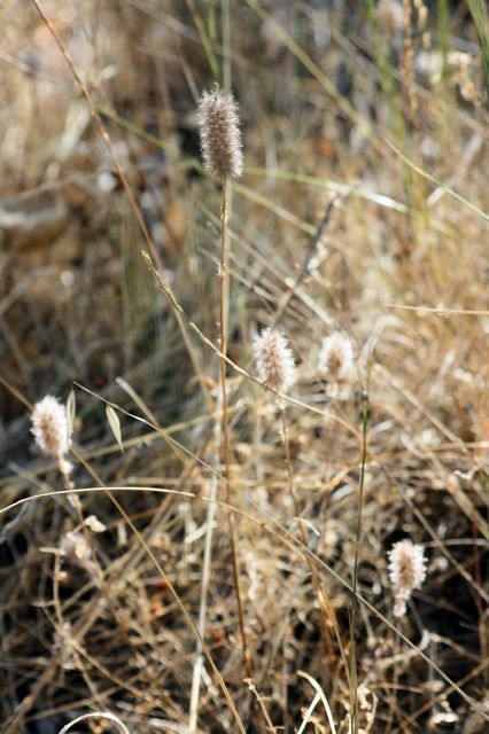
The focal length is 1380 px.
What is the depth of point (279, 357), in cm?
58.1
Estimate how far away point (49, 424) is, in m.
0.615
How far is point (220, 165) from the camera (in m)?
0.553
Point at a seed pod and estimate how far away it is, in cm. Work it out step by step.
Pixel: (220, 134)
Endpoints: (215, 85), (225, 181)
Apparent size = √((225 − 215)² + (181 − 85)²) = 97 px
Actual size ≈ 3.9 cm
Depth = focal length × actual size / apparent size = 1380 × 3.9 / 97 = 55.5 cm
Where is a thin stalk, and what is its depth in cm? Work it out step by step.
Pixel: (226, 421)
Endpoints: (223, 184), (250, 676)
Apparent size = √((250 − 223)² + (676 − 184)²) = 493 px
Actual size ≈ 20.7 cm
Depth = focal length × actual size / apparent size = 1380 × 20.7 / 493 = 57.9 cm
